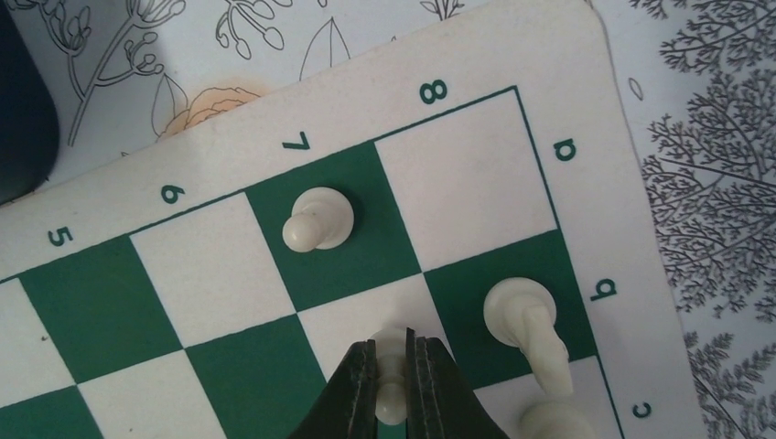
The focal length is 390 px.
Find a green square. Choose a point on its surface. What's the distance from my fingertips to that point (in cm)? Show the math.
Where the fingertips would meet: pixel (397, 362), depth ≈ 9.5 cm
Green square: pixel (324, 274), depth ≈ 10.7 cm
Ahead = object depth - fingertip depth = 10.7 - 9.5 = 1.2 cm
Right of the fingertips ≈ -2.0 cm
Down from the fingertips ≈ -2.0 cm
Distance = sqrt(ahead^2 + right^2 + down^2) = sqrt(1.2^2 + (-2.0)^2 + (-2.0)^2) = 3.1 cm
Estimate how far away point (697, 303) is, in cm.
10.1
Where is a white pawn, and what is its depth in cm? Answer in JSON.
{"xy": [318, 224], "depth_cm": 8.6}
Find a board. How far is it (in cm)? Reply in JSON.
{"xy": [181, 326], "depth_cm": 11.3}
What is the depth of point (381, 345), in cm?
10.6
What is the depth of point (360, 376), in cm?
7.3
